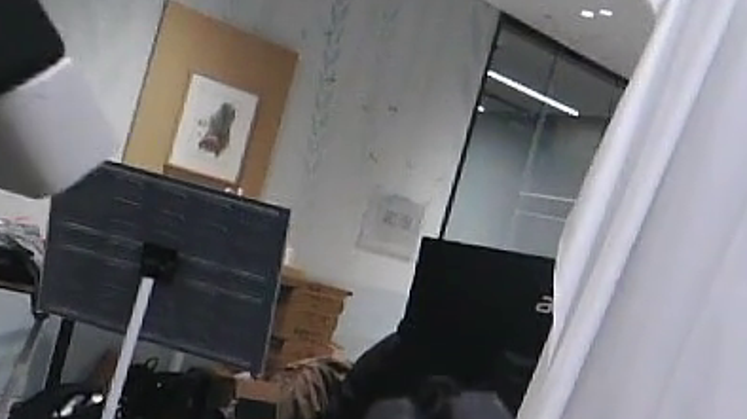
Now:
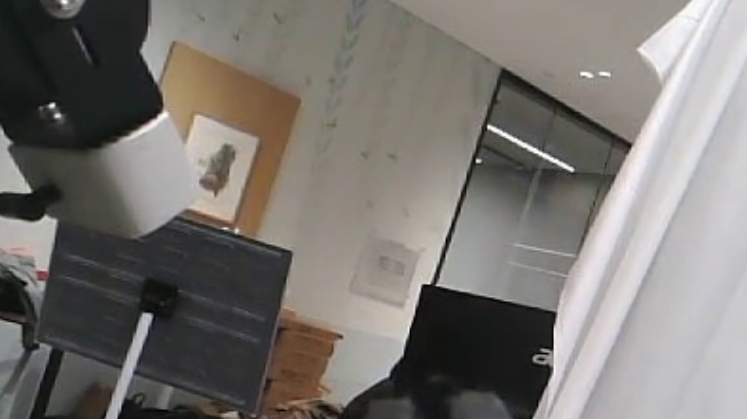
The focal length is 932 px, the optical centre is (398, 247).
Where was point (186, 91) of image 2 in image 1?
[182, 51]
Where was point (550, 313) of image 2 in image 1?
[551, 261]
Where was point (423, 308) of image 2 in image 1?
[424, 263]
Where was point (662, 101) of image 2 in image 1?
[658, 34]
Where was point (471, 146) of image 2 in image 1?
[472, 95]
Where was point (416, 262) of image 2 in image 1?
[422, 215]
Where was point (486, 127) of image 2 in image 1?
[487, 74]
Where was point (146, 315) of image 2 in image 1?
[147, 280]
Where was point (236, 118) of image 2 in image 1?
[233, 76]
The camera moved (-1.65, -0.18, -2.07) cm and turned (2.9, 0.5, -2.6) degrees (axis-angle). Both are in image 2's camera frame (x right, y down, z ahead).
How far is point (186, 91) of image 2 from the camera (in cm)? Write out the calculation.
Match in image 1: (182, 51)
Lens distortion: small
Without the rotation = (182, 51) rotated by (-2.9, -0.5, 2.6) degrees = (184, 90)
Parallax in x = 184 − 186 = -2 px, too small to triangulate
Depth ≈ 607.1 cm
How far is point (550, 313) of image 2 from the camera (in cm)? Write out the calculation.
Match in image 1: (551, 261)
Lens distortion: small
Without the rotation = (551, 261) rotated by (-2.9, -0.5, 2.6) degrees = (541, 315)
Parallax in x = 541 − 550 = -9 px, too small to triangulate
Depth ≈ 155.1 cm
